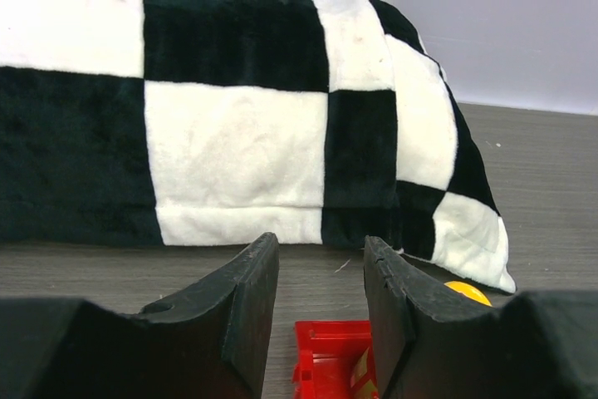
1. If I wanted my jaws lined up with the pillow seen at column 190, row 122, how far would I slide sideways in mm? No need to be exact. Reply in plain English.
Roughly 104 mm left.
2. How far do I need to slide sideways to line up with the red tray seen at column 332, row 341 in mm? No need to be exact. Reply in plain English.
8 mm right or so.
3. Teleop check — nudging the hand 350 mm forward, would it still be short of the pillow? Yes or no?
no
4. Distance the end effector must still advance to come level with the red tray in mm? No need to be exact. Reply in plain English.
Around 23 mm forward.
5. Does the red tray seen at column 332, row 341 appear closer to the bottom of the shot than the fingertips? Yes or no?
Yes.
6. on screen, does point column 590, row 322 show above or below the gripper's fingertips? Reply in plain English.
Point column 590, row 322 appears below the gripper's fingertips in the camera image.
